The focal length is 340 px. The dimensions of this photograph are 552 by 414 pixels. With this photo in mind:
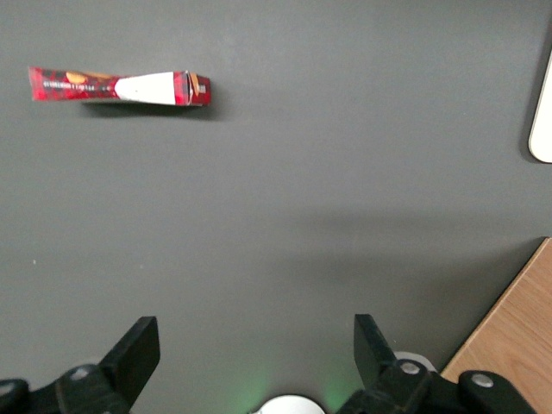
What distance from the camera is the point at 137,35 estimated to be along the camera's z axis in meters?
0.504

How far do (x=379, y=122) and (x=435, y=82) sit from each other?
0.325 feet

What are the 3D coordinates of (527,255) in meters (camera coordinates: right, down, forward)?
(0.423, 0.075, 0.565)

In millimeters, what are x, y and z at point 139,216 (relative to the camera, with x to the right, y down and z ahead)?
(-242, 9, 581)

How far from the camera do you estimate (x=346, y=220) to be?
1.850 ft

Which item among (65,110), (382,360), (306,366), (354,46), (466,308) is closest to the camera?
(382,360)

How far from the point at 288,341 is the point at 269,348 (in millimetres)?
41

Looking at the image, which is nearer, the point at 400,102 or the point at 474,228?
the point at 400,102

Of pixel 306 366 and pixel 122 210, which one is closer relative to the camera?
pixel 122 210

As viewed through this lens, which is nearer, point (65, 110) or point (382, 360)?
point (382, 360)

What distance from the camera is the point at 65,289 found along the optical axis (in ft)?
2.056

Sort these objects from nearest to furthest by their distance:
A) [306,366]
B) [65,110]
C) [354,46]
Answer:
[354,46] < [65,110] < [306,366]

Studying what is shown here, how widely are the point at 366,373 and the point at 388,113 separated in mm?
463

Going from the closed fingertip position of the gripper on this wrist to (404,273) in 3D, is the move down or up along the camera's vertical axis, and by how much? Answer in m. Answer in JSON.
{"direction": "down", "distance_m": 0.057}

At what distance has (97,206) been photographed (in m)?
0.579

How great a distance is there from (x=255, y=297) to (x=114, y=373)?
0.510 m

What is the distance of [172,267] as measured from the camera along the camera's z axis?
1.981 feet

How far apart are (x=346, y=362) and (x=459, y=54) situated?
22.03 inches

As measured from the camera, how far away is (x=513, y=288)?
1.830 ft

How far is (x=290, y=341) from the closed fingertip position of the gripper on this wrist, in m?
0.510

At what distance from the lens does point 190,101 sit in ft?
1.435

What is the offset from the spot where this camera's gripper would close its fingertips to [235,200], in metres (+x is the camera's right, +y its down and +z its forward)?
(-0.059, -0.071, 0.401)

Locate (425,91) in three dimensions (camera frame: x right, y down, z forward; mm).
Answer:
(223, -182, 505)

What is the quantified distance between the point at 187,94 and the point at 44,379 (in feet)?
2.191

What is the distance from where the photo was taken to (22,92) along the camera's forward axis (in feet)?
1.751

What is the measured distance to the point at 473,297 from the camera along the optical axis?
1.938 feet

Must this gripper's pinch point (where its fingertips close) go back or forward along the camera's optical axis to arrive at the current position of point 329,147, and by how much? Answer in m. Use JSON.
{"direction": "forward", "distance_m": 0.370}
